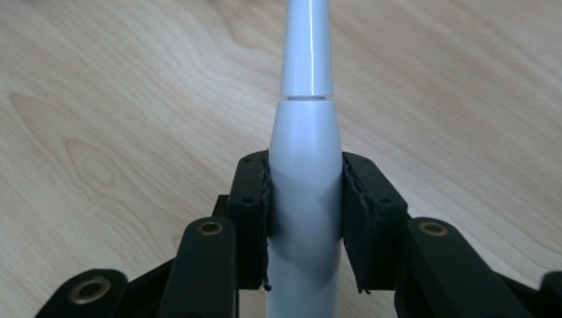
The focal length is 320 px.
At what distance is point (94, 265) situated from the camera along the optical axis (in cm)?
18.6

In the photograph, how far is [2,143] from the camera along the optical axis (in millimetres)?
205

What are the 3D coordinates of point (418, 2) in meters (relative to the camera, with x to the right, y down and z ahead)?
(0.086, -0.098, 0.196)

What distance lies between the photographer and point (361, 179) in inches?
3.35

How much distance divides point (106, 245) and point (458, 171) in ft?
0.689

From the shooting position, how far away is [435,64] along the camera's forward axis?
188mm

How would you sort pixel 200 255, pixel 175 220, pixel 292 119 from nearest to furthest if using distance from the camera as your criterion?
pixel 200 255 < pixel 292 119 < pixel 175 220

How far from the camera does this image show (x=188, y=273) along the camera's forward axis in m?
0.056

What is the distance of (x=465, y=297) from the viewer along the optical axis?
0.051 m

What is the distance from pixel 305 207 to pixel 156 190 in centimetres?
13.1

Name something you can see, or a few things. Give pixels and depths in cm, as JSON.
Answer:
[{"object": "toothbrush", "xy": [304, 129], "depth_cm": 8.6}]

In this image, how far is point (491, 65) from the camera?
0.606ft

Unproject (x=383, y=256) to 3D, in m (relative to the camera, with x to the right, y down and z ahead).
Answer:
(0.025, 0.023, 0.075)

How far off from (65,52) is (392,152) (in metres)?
0.226

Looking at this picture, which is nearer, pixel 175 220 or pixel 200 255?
pixel 200 255

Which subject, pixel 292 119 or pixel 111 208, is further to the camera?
pixel 111 208

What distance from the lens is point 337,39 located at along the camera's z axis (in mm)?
196

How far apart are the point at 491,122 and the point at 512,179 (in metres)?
0.034
